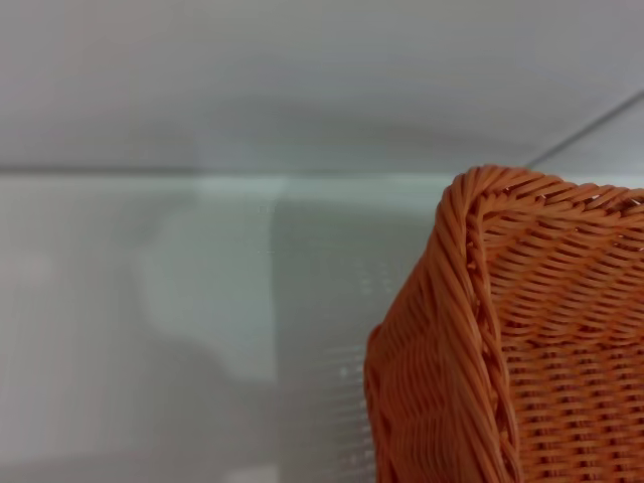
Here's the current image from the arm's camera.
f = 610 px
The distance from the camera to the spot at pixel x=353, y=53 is 0.237 metres.
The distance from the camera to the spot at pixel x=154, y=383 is 0.273 metres.
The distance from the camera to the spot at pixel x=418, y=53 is 0.245 metres.
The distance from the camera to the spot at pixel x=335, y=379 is 0.303 metres.
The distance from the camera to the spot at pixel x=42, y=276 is 0.271 metres.
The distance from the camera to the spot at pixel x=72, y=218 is 0.282 metres.
